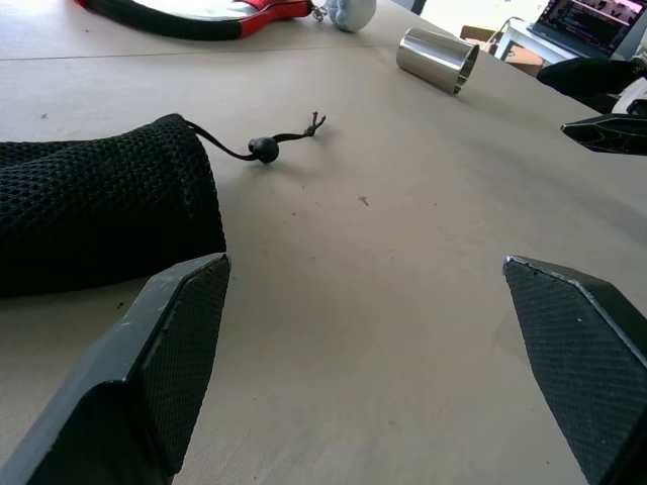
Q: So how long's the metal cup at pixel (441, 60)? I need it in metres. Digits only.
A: 0.084
